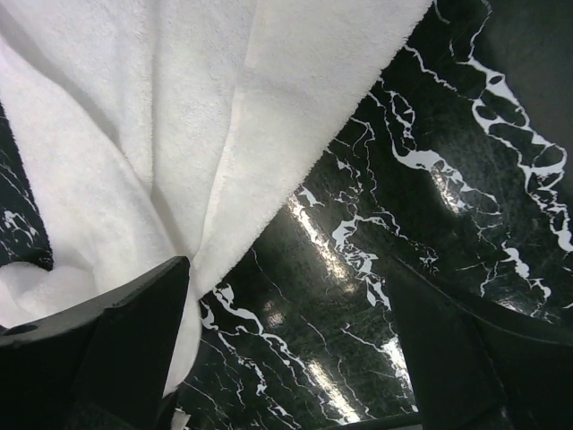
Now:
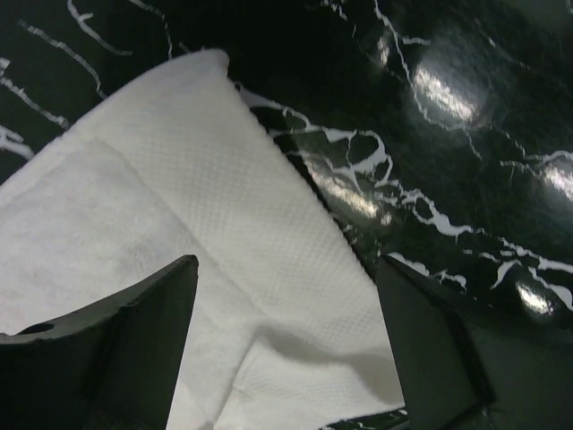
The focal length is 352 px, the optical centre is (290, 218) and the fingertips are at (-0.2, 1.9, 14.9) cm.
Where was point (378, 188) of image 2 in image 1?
[538, 192]
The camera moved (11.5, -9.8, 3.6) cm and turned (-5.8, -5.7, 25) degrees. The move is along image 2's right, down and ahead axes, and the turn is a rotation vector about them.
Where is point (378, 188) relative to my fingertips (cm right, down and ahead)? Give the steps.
Match in image 1: (538, 192)
Lens distortion: small
With the camera's turn undone = (538, 192) rotated by (5.8, 5.7, -25) degrees = (555, 31)
Shift in x = 555 - 378 = 177 px
Pixels from centre = 555 - 290 = 265 px
Depth = (focal length * move right - pixels from centre * move ahead) / shift = (352 * 11.5 - 265 * 3.6) / 177 = (4048 - 954) / 177 = 3094 / 177 = 17.5 cm
Right of the camera = (x - centre x) * depth / focal length = (378 - 290) * 17.5 / 352 = 4.4 cm
Down from the camera = (y - centre y) * depth / focal length = (188 - 218) * 17.5 / 352 = -1.5 cm
Offset = (right, down, depth) - fingertips = (4.4, -1.5, 17.5) - (-0.2, 1.9, 14.9) = (4.6, -3.4, 2.6) cm
Between the fingers? no
